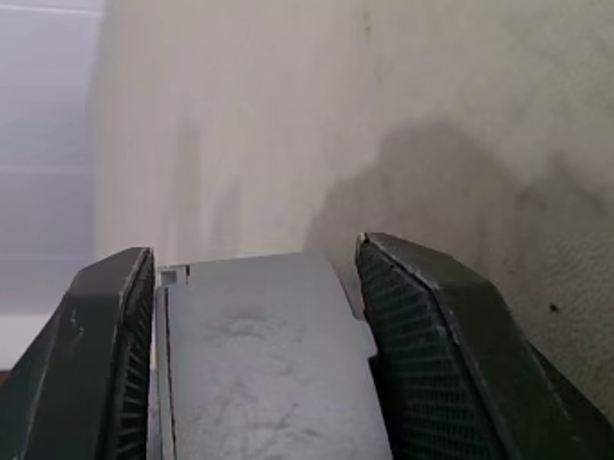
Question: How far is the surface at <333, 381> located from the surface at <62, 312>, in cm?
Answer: 3.4 centimeters

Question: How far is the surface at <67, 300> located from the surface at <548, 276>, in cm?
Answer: 6.2 centimeters

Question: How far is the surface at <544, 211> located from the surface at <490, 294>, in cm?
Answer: 2.5 centimeters

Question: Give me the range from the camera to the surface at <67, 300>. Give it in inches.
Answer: 2.9 inches

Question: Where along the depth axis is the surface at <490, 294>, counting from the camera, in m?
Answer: 0.079 meters

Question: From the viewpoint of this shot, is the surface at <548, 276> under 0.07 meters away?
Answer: no

